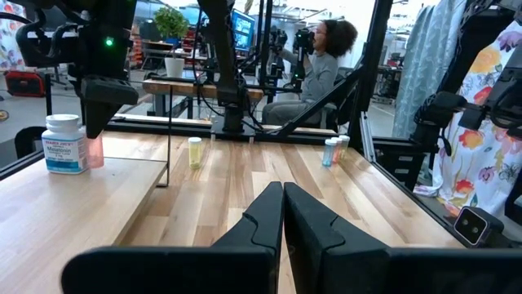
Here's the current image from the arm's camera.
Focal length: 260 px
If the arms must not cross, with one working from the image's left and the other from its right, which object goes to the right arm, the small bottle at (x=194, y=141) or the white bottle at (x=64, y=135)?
the small bottle
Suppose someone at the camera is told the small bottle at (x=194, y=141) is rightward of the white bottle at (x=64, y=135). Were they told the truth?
yes
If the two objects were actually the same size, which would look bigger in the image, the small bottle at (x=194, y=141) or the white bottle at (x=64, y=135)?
the white bottle
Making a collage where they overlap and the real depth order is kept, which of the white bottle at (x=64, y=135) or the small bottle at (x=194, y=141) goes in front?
the white bottle
